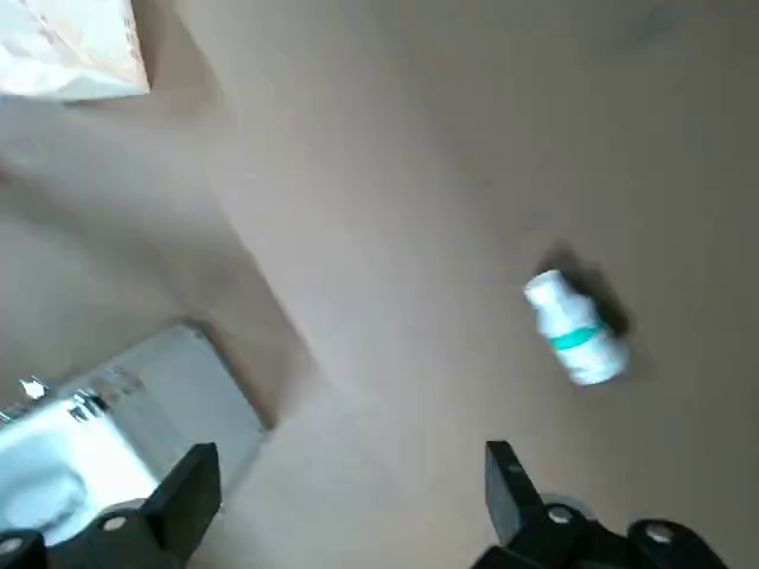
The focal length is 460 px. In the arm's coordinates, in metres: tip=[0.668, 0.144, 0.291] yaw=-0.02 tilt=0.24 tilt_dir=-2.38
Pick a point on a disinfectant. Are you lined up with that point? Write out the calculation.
Disinfectant: pixel (586, 346)
Going straight down, the gripper lands at: (425, 259)
Offset right in the image ≈ 0.139 m
Offset up in the image ≈ -0.062 m
Image right, in the arm's axes = (cos(yaw), sin(yaw)) = (cos(-0.02), sin(-0.02)) = (1.000, -0.020)
Image up, in the arm's axes = (-sin(yaw), cos(yaw)) = (0.020, 1.000)
Move = offset right * image right + offset up * image up = 0.139 * (1.000, -0.020) + (-0.062) * (0.020, 1.000) = (0.138, -0.065) m
Target = tip + move = (0.668, 0.144) + (0.138, -0.065) = (0.806, 0.079) m
Distance to move = sqrt(0.138^2 + (-0.065)^2) = 0.153 m
Lined up (within 0.02 m)? 0.153 >= 0.02, so no
